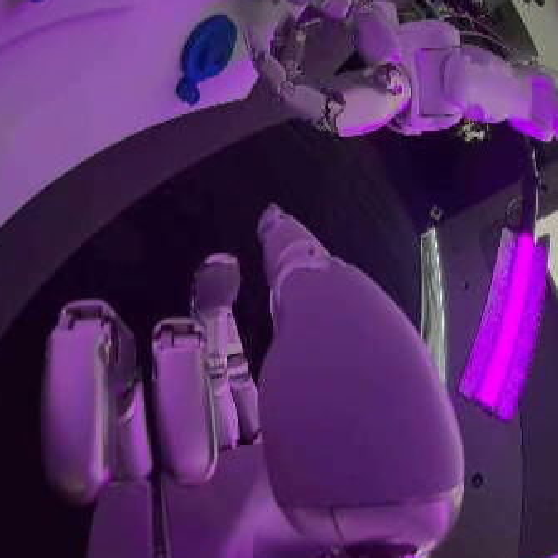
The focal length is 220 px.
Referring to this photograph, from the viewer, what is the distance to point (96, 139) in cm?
14.7

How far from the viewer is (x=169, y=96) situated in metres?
0.194

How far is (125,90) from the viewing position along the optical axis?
0.452 feet

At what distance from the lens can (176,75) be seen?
0.176 meters

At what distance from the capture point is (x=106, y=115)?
13.9cm
